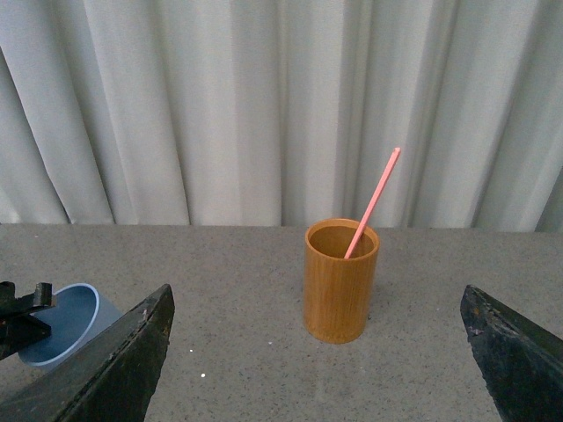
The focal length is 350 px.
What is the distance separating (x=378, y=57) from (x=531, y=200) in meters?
0.371

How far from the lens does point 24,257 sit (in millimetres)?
577

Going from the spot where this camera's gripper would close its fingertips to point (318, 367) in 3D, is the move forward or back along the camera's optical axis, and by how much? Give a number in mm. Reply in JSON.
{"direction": "forward", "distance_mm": 297}

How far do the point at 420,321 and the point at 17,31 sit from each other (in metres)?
0.669

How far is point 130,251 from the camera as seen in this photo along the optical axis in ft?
1.933

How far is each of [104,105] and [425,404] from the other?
610 mm

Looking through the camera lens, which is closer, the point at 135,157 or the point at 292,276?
the point at 292,276

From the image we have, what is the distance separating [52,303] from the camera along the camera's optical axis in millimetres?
322

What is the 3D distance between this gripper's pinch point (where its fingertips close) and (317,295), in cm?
30.7

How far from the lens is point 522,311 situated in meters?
0.469

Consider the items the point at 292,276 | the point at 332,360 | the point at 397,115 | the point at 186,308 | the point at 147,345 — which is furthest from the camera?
the point at 397,115

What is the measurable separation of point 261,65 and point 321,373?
0.423m

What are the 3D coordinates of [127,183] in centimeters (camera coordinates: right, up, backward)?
(-27.0, 5.6, -60.8)

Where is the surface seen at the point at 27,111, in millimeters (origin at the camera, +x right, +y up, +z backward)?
(-389, 159, -530)

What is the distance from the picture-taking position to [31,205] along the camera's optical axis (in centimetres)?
64.3

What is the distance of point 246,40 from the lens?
48.9 centimetres

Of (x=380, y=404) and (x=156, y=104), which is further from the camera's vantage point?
(x=156, y=104)

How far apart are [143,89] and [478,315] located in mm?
545

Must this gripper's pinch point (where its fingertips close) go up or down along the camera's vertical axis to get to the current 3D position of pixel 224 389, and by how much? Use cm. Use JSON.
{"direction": "down", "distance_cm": 16.5}

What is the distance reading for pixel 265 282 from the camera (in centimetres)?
52.1

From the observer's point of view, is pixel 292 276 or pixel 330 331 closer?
pixel 330 331

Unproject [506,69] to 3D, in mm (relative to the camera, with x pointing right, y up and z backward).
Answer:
(330, 214, -511)

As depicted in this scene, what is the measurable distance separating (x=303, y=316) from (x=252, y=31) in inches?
15.60

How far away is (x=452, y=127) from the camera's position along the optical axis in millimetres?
591

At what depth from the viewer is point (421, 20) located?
1.597 feet

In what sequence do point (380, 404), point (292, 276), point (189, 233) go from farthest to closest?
point (189, 233)
point (292, 276)
point (380, 404)

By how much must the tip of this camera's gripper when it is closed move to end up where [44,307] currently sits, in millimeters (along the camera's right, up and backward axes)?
(-226, -62, -218)
